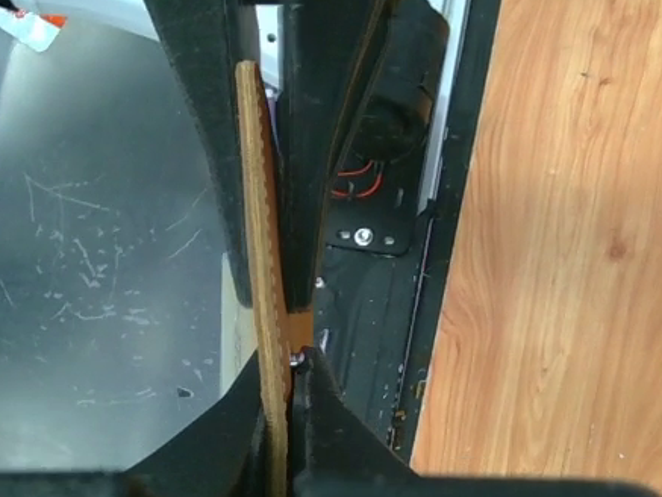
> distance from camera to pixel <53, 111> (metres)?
around 0.616 metres
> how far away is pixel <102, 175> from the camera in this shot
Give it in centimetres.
around 58.6 centimetres
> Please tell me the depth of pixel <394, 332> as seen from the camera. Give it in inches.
around 19.5 inches
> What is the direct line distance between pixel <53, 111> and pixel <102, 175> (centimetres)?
around 9.0 centimetres
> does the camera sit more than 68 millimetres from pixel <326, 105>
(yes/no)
yes
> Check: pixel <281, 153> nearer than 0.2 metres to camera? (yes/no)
yes
